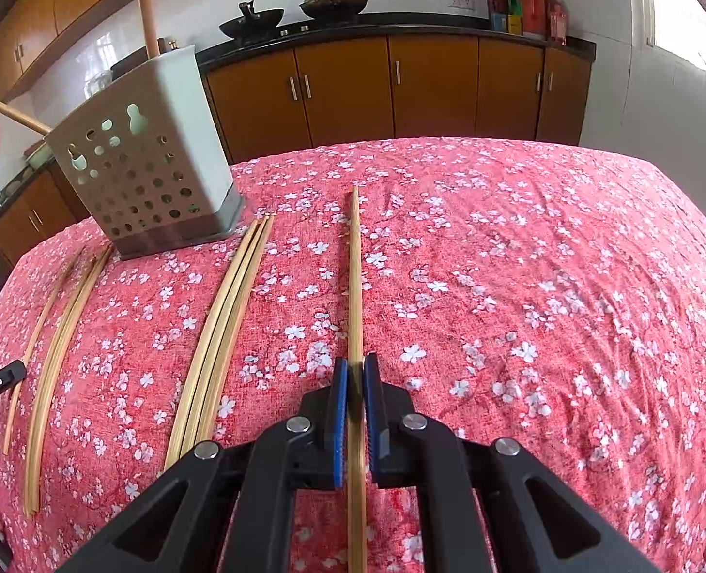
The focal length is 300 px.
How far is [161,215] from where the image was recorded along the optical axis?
189 mm

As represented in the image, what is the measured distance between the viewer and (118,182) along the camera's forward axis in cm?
16.0

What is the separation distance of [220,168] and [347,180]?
0.105m

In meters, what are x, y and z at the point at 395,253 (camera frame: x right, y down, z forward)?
(0.026, -0.020, 0.179)

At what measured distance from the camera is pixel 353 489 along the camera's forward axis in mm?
95

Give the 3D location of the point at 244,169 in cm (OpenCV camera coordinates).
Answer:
(-11.6, -12.6, 28.8)

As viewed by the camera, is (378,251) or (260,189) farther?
(260,189)

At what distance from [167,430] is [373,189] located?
0.711 ft

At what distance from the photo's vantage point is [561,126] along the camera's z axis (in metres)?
1.193

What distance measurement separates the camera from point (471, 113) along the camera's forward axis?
1176 millimetres

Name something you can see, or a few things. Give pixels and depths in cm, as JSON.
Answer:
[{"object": "floral cloth", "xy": [550, 291], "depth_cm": 14.7}]

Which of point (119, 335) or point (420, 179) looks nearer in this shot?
point (119, 335)

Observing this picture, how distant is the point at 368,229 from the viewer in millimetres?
197

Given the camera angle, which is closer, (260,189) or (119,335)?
(119,335)

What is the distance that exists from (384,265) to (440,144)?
0.192 m

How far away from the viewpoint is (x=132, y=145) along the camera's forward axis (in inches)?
5.53

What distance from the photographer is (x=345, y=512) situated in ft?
0.297

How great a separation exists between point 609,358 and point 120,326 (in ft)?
0.998
